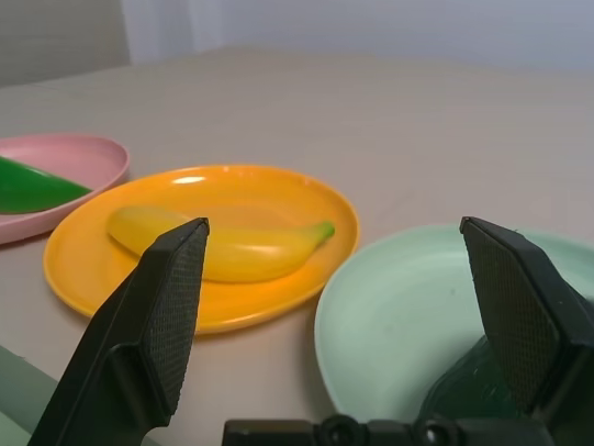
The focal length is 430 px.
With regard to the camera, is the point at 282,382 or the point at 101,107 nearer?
the point at 282,382

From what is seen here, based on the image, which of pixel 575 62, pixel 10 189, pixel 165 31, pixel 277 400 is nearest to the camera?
pixel 277 400

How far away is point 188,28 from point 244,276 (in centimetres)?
99.3

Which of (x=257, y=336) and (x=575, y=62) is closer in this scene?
(x=257, y=336)

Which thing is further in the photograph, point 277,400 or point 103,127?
point 103,127

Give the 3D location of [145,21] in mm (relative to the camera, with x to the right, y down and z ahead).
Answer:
(-385, -512, 1074)

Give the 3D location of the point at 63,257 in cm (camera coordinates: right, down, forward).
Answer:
(-13.6, 2.0, 25.1)

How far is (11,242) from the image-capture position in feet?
0.96

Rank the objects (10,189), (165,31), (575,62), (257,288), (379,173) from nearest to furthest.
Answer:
(257,288), (10,189), (379,173), (575,62), (165,31)

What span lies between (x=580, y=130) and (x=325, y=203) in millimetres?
337

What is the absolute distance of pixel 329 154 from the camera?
423mm

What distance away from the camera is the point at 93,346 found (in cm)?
7.8

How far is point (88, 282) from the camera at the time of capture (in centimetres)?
24.0

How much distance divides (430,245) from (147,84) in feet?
1.88

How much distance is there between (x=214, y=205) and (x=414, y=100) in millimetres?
362

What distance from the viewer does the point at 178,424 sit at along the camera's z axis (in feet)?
0.58

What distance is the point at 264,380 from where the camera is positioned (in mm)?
197

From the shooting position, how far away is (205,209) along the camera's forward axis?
1.060ft

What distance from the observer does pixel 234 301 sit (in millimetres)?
235

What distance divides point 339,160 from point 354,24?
0.56 m

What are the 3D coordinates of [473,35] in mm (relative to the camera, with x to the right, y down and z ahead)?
(312, -330, 743)

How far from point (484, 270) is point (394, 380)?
0.325 ft

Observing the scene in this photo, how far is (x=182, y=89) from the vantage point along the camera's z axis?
64.5 cm
